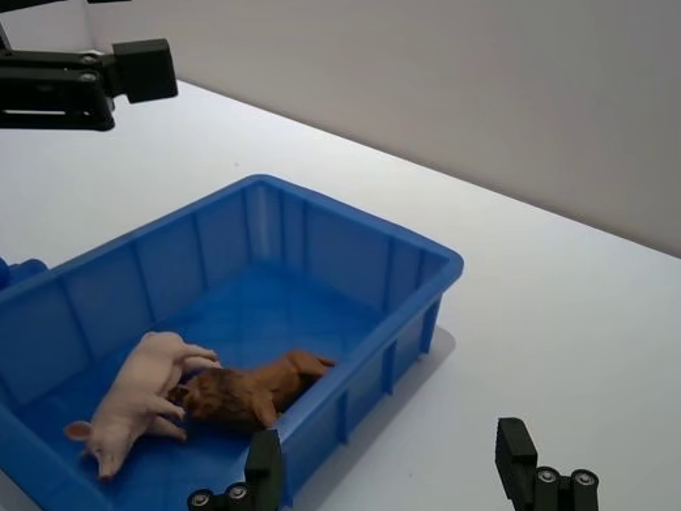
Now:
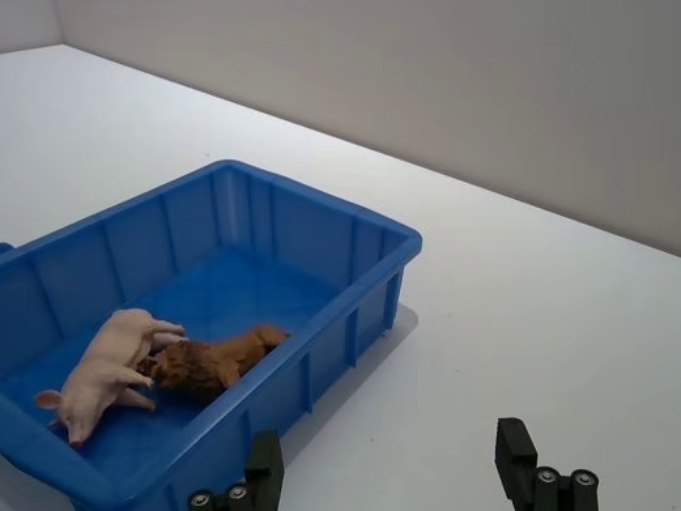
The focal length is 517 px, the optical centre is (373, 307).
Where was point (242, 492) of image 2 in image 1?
on the gripper
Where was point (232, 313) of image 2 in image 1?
[263, 333]
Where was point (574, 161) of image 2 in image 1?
[616, 174]
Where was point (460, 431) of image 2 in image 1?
hidden
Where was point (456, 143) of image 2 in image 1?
[492, 153]
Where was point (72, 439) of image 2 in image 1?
[102, 473]
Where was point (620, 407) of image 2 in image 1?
[671, 442]
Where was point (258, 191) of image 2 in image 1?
[291, 207]
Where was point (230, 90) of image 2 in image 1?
[259, 97]
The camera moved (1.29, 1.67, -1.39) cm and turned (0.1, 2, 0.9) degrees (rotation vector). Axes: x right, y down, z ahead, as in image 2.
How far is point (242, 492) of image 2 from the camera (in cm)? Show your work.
Same point in image 1: it moves with the camera, so can't triangulate
Depth ≈ 14.6 cm
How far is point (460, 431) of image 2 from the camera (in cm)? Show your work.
Same point in image 1: hidden, so can't triangulate
Depth ≈ 31.4 cm
